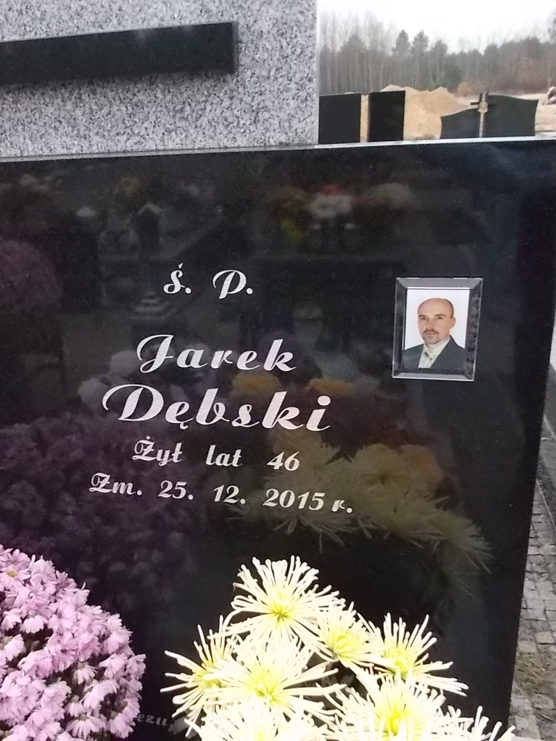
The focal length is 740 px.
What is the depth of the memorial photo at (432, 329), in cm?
125.5
